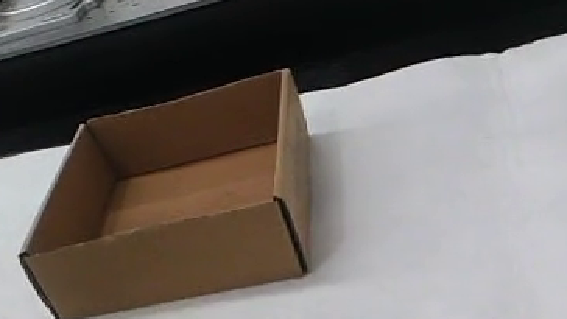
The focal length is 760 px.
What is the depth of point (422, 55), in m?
0.54
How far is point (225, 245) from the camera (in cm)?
36.1
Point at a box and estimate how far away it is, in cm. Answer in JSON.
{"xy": [178, 201], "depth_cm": 46.2}
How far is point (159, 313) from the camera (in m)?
0.38
